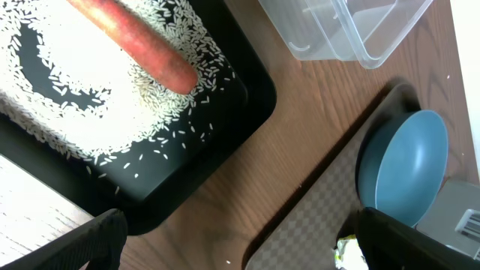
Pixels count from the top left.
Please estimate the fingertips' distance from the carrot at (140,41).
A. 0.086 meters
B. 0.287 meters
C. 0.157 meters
C
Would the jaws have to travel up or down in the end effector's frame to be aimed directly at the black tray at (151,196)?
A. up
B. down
B
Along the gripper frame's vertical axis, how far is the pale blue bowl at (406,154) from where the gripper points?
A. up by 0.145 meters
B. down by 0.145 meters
B
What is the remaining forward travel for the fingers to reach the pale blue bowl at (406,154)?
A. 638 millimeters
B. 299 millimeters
B
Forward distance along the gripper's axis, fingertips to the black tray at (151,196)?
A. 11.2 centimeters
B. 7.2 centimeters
A
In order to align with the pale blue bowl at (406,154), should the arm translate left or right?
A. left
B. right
B
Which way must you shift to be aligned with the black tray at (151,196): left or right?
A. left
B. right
A
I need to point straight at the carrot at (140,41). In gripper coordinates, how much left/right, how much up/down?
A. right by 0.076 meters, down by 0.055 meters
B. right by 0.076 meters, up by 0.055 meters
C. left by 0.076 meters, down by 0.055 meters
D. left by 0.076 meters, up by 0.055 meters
D
